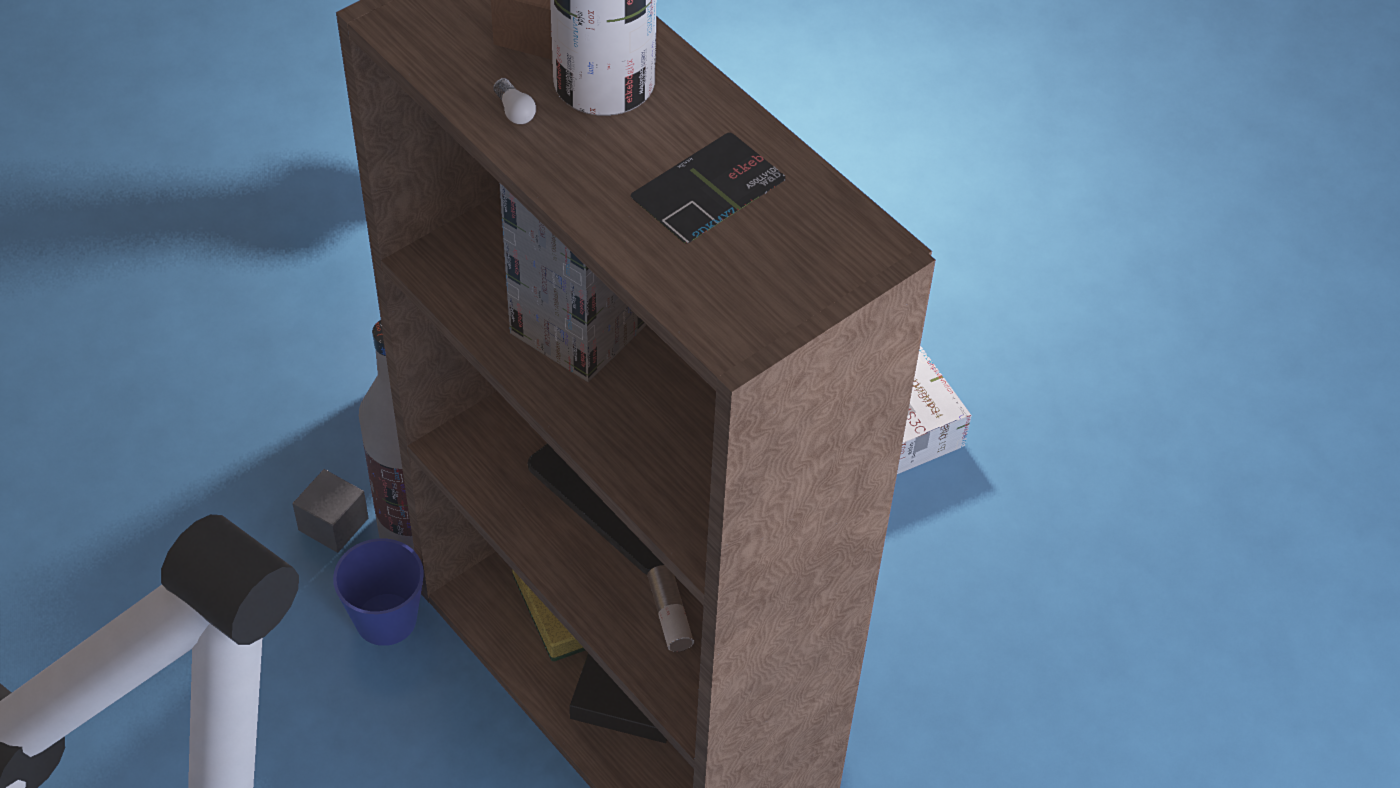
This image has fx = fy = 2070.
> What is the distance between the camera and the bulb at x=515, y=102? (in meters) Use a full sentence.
The distance from the camera to the bulb at x=515, y=102 comes out to 1.31 meters.
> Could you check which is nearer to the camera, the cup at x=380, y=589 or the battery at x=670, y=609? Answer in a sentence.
Depth-wise, of the cup at x=380, y=589 and the battery at x=670, y=609, the nearer is the battery.
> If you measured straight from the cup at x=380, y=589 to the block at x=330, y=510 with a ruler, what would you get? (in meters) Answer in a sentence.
In the real scene, the cup at x=380, y=589 and the block at x=330, y=510 are separated by 0.09 meters, point to point.
